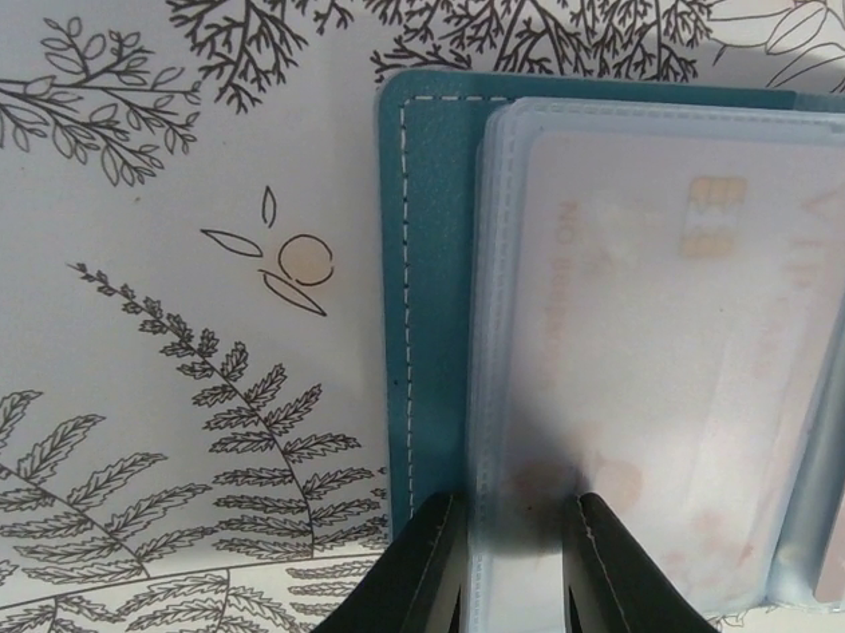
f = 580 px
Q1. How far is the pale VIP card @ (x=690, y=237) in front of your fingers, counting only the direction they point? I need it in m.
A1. approx. 0.007 m

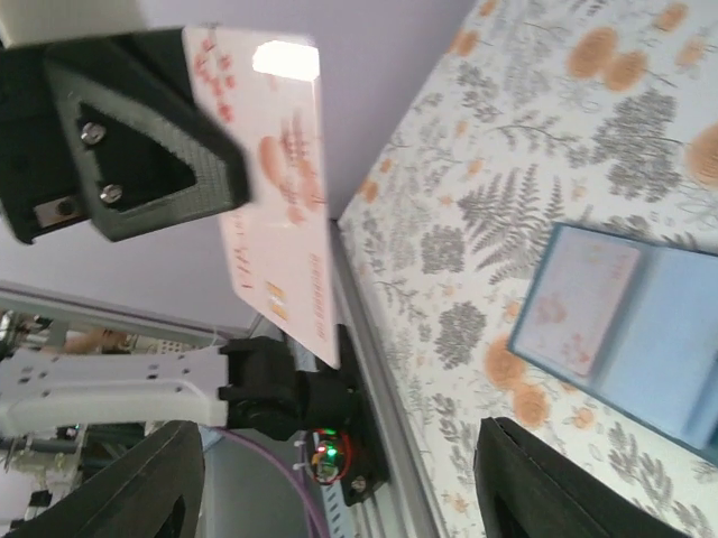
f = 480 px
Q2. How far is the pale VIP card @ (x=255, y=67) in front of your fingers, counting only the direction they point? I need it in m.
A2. approx. 0.044 m

